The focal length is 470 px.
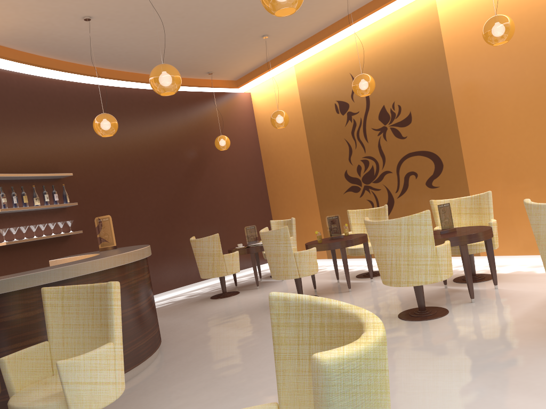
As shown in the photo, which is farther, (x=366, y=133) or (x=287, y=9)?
(x=366, y=133)

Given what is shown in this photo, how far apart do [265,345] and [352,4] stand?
508 cm

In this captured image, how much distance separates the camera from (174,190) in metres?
8.83

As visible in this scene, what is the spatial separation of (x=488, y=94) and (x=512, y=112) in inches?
16.0

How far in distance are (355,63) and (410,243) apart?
453 centimetres

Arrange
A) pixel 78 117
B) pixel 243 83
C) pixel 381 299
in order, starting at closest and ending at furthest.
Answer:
pixel 381 299, pixel 78 117, pixel 243 83

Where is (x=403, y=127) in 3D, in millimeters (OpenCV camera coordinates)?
(2022, -1190, 7304)

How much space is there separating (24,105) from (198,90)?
365 centimetres

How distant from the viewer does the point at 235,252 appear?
24.3ft

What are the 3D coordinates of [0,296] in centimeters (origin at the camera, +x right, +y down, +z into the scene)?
(-198, 67, 343)

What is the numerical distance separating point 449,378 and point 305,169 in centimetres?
646

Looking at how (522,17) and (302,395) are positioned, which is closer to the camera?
(302,395)

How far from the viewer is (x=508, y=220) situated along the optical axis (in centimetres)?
622

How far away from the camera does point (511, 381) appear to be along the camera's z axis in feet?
9.34

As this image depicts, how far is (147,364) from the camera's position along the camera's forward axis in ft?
14.5

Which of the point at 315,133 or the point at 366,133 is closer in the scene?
the point at 366,133

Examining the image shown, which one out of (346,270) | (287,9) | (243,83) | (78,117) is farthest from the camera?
(243,83)

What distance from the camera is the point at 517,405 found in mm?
2554

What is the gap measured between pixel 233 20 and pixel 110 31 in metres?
1.70

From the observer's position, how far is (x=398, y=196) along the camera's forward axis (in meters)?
7.56

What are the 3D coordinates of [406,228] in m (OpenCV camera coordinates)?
(1.19, 0.22, 4.24)

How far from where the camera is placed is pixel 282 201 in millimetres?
9920

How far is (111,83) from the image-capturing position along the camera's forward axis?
8.29m
